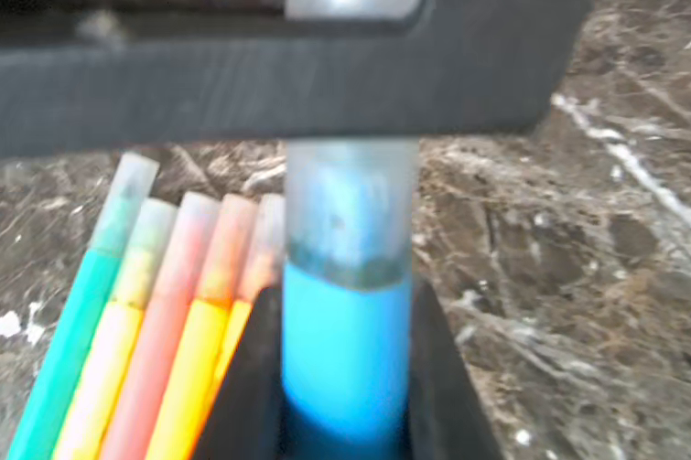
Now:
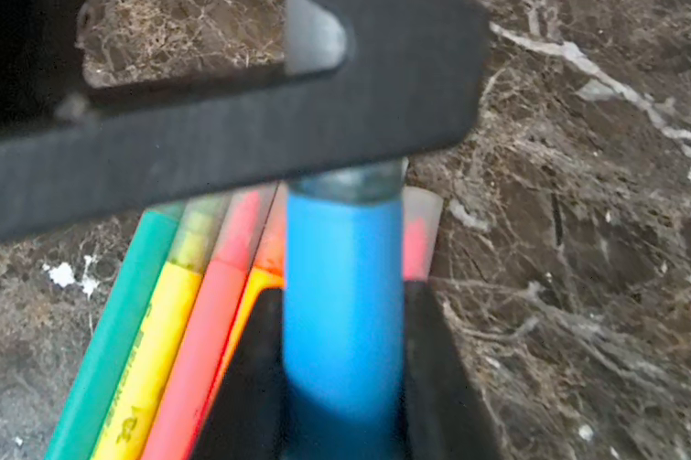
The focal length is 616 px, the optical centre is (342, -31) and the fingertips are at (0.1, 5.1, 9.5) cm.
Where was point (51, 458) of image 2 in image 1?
out of view
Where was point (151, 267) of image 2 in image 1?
[92, 309]
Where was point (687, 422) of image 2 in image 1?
[621, 418]
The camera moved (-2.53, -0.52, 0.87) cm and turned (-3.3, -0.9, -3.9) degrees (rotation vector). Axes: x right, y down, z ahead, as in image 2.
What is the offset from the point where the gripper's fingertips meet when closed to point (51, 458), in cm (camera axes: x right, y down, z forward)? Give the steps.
Match in image 1: out of view, so can't triangulate
Depth by eye ≈ 20.1 cm
Right of the camera ≈ -9.5 cm
Down from the camera ≈ 14.9 cm
From the fingertips = (right, down, depth) - fingertips = (-9.5, 14.9, 20.1) - (0.1, 5.1, 9.5) = (-9.6, 9.8, 10.6) cm
Is that point where the fingertips would close? no
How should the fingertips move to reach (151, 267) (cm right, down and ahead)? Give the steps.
Match in image 1: (92, 309)
Lens distortion: small
With the camera's turn undone = (92, 309) rotated by (3.3, 0.9, 3.9) degrees = (90, 246)
Shift in x = 90 - 151 = -61 px
Pixels from centre = 90 - 342 = -252 px
Depth = (focal length · move right - pixels from centre · move ahead) / shift = (616 · (-2.53) - (-252) · 0.87) / (-61) = (-1558.48 - (-219.24)) / (-61) = -1339.24 / (-61) = 22.0 cm
Right of the camera ≈ -6.8 cm
Down from the camera ≈ 9.9 cm
From the fingertips = (right, down, depth) - fingertips = (-6.8, 9.9, 22.0) - (0.1, 5.1, 9.5) = (-6.9, 4.8, 12.5) cm
Is that point where the fingertips would close? no
